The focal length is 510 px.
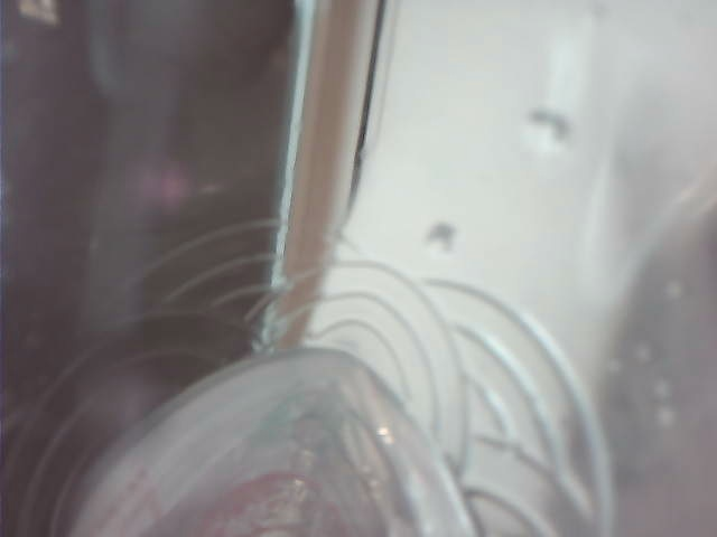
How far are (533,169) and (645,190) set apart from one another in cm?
5.2

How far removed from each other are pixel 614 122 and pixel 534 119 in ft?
0.128

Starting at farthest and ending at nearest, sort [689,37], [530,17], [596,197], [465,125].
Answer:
1. [465,125]
2. [530,17]
3. [596,197]
4. [689,37]

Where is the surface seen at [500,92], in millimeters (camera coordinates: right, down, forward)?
(60, -81, 233)

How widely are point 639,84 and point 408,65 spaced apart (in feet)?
0.528

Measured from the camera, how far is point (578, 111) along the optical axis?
194 mm

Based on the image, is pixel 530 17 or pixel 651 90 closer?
pixel 651 90

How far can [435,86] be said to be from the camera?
0.279m

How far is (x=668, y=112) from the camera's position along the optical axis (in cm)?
16.3

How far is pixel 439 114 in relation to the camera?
10.82 inches

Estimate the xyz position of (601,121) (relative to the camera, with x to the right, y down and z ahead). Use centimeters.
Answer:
(8.4, -5.4, 18.5)

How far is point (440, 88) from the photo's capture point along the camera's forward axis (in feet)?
0.901

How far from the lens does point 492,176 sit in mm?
236

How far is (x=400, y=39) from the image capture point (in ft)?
1.033

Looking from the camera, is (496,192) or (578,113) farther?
(496,192)

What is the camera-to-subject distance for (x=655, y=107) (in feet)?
0.547

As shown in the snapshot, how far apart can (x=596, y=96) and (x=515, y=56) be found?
0.171 ft

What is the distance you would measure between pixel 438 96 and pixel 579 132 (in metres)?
0.102

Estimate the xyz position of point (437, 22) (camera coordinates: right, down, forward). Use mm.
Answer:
(38, -136, 280)

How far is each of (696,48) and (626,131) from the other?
0.101ft

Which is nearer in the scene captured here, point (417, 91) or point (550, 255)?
point (550, 255)

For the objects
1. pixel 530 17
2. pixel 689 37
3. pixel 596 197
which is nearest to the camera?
pixel 689 37

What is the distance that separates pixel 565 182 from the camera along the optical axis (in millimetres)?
198
